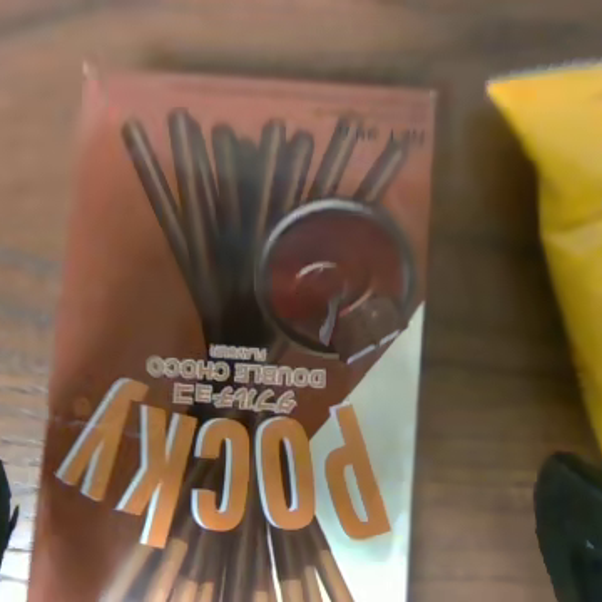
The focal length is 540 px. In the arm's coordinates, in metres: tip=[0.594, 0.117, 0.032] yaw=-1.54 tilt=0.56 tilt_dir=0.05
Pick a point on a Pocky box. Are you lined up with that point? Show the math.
Pocky box: at (255, 336)
Going straight down, the gripper lands at: (264, 485)
Error right in the picture ≈ -0.002 m
Error up in the picture ≈ 0.028 m
Picture right, in the arm's axes = (cos(yaw), sin(yaw)) = (cos(-1.54), sin(-1.54)) = (0.031, -1.000)
Picture up, in the arm's axes = (-sin(yaw), cos(yaw)) = (1.000, 0.031)
Move = error right × picture right + error up × picture up = -0.002 × (0.031, -1.000) + 0.028 × (1.000, 0.031) = (0.028, 0.003) m
Target = tip + move = (0.594, 0.117) + (0.028, 0.003) = (0.622, 0.120) m
Length of the move = √(0.028² + 0.003²) = 0.028 m
Lined up (within 0.02 m)? 0.028 ≥ 0.02, so no
